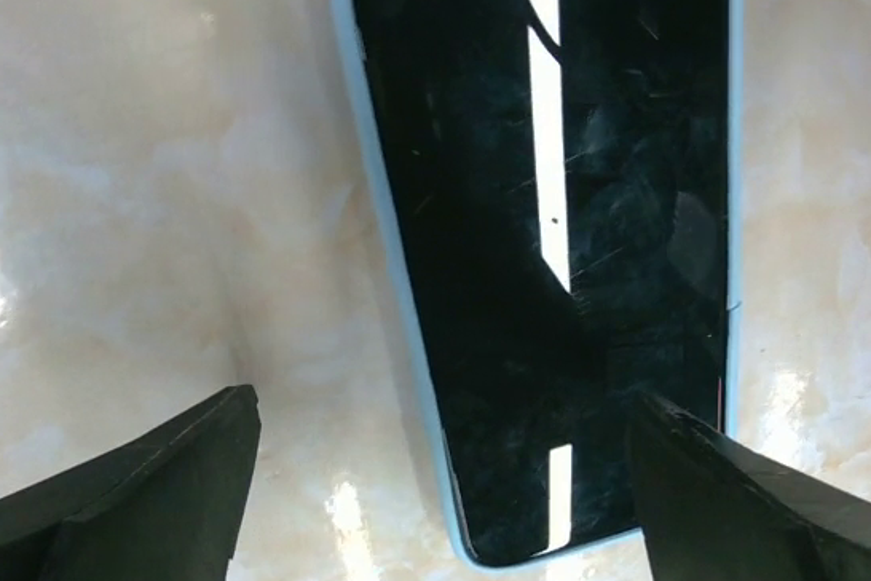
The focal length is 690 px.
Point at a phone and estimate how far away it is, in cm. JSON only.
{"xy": [535, 48], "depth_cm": 12.5}
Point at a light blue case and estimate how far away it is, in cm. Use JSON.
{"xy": [731, 361], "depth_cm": 16.6}
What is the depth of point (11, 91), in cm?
12.1
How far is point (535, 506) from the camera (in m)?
0.17
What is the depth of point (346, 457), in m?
0.17
